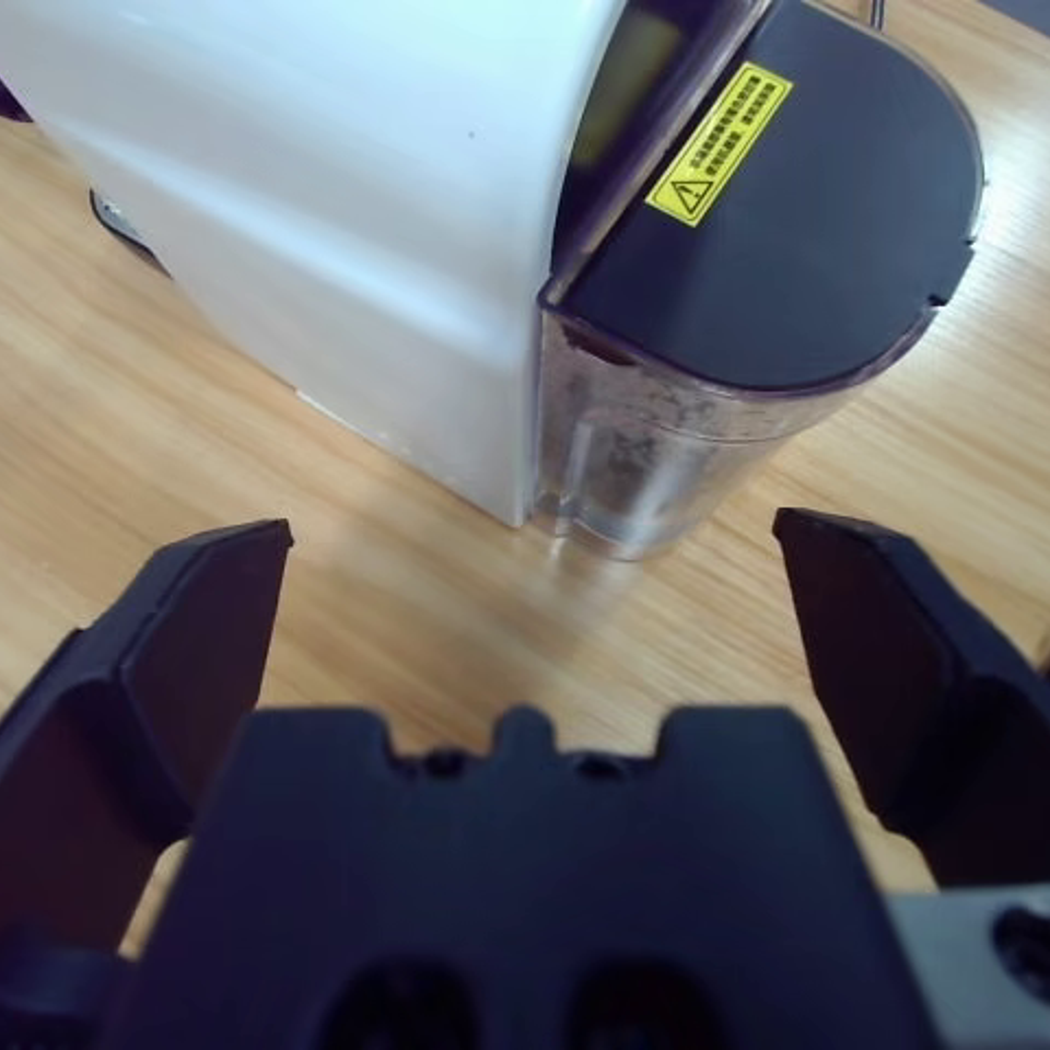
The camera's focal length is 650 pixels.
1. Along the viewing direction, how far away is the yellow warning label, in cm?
14.0 cm
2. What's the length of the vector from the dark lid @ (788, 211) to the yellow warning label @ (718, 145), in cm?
2.1 cm
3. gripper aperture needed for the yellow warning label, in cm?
1.2 cm
